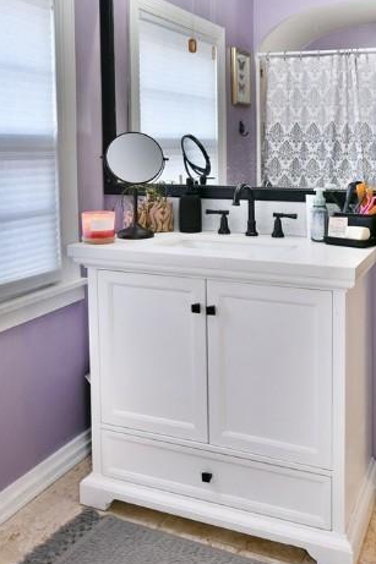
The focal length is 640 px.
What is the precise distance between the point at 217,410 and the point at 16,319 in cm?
78

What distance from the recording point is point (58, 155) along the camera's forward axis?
2.49 meters

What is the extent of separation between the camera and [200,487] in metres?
2.21

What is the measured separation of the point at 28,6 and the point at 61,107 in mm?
385

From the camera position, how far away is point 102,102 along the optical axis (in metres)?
2.70

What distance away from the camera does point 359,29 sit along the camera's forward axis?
7.18ft

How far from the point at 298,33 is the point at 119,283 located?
113 centimetres

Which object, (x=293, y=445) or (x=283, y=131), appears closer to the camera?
(x=293, y=445)

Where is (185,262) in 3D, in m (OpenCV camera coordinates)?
(-0.01, -0.06, 2.04)

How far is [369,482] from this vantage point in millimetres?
2327

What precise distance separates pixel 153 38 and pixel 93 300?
113 cm

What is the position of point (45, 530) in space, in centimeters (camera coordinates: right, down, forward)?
(-47, 82, 228)

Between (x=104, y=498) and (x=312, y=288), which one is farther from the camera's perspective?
(x=104, y=498)

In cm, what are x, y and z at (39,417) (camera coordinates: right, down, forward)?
(-55, 50, 252)

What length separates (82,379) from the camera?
9.07 ft

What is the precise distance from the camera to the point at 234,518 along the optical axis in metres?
2.14

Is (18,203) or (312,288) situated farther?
(18,203)

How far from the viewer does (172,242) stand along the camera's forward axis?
7.92 ft

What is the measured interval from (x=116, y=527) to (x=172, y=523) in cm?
18

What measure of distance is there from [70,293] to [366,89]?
1379 mm

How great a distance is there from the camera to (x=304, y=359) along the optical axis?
6.42ft
